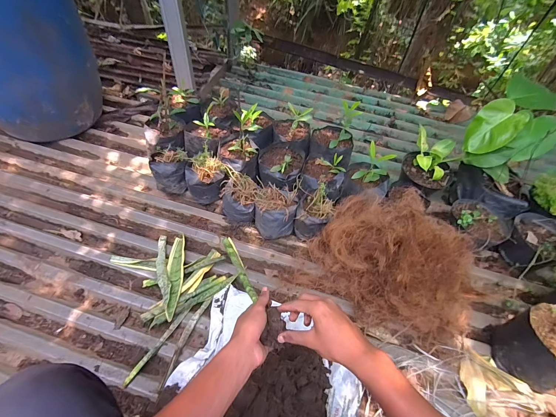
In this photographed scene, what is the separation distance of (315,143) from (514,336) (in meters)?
0.761

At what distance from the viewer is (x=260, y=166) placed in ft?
3.084

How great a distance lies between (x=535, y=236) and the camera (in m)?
0.846

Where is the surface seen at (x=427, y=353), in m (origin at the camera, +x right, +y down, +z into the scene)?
(0.371, 0.360, 0.694)

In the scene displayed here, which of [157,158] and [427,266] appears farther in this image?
[157,158]

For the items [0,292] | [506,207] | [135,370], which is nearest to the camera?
[135,370]

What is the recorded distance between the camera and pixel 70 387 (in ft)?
0.972

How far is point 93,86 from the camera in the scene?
3.631ft

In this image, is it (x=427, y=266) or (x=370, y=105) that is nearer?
(x=427, y=266)

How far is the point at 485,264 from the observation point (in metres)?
0.915

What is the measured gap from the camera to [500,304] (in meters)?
0.792

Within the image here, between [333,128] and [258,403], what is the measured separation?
2.909ft

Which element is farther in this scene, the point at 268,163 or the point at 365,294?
the point at 268,163

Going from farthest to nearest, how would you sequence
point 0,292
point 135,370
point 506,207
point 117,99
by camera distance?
point 117,99 > point 506,207 > point 0,292 > point 135,370

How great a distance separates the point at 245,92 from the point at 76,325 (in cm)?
116.5

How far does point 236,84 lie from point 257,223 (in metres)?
0.864

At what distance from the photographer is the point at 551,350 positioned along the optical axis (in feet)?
1.959

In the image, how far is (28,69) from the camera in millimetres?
925

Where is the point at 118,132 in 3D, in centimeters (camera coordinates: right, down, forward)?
(-67.2, -31.9, 117.5)

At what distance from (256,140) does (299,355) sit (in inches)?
27.20

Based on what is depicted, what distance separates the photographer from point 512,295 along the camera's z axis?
0.765 metres

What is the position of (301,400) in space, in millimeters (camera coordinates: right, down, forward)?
(49, 398, 577)

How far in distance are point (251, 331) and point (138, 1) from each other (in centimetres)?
221.3
